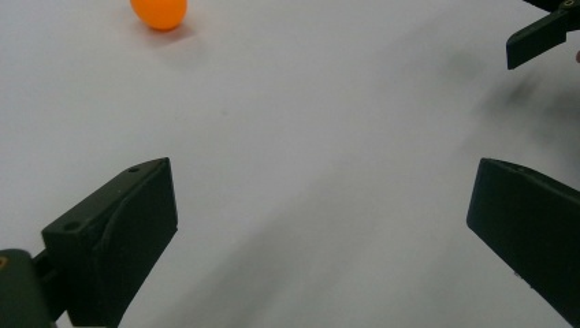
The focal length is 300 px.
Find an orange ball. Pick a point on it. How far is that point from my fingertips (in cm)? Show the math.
Where the fingertips would meet: at (316, 169), depth ≈ 11.2 cm
Orange ball: at (160, 12), depth ≈ 21.2 cm
Ahead = object depth - fingertip depth = 21.2 - 11.2 = 10.0 cm
Right of the fingertips ≈ -10.3 cm
Down from the fingertips ≈ -11.1 cm
Straight-line distance = √(ahead² + right² + down²) = √(10.0² + (-10.3)² + (-11.1)²) = 18.1 cm
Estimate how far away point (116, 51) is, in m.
0.213
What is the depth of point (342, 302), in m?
0.139
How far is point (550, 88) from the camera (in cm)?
26.6
